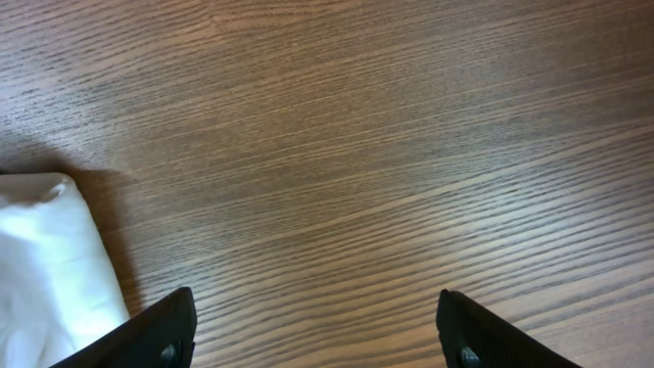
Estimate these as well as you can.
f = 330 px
> Looking at the image, is the white cloth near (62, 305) situated on the gripper's left or right? Format: JSON
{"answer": "left"}
> How much more must the gripper move forward for its fingers to be level with the white cloth in millimeters? Format: JSON
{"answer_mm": 70}
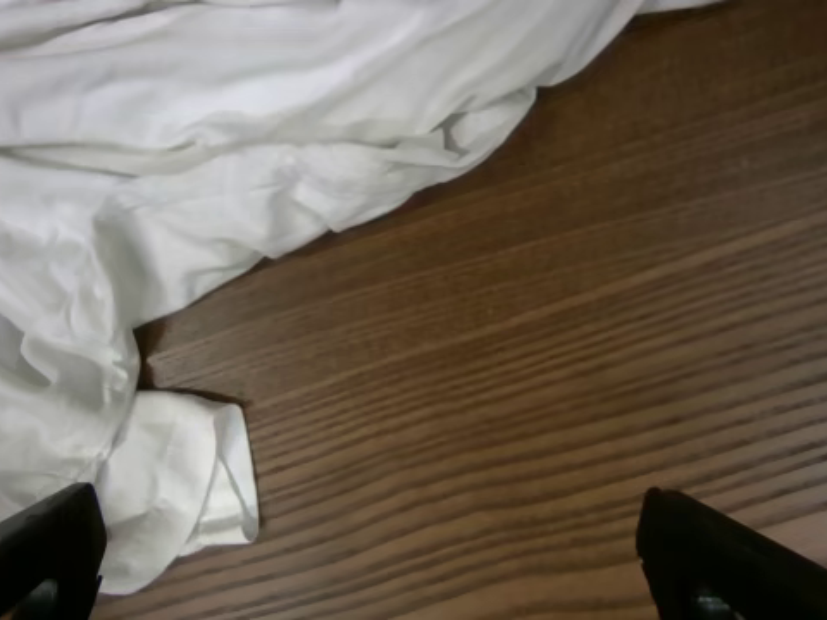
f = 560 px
> Looking at the image, is the white cloth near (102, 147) situated on the gripper's left or right? Format: JSON
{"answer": "left"}
> How much more must the gripper move forward for its fingers to be level with the white cloth in millimeters? Format: JSON
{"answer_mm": 189}
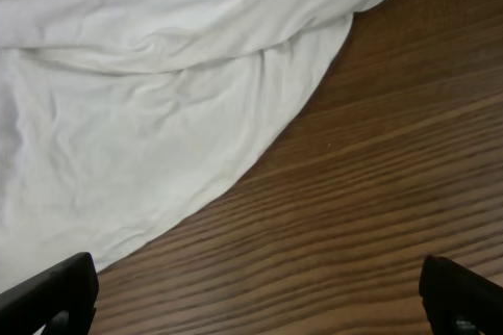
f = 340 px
> Looking at the image, is the white cloth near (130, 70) situated on the gripper's left or right? Format: JSON
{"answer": "left"}
> How much more must the gripper move forward for its fingers to be level with the white cloth in millimeters? Format: JSON
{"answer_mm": 176}
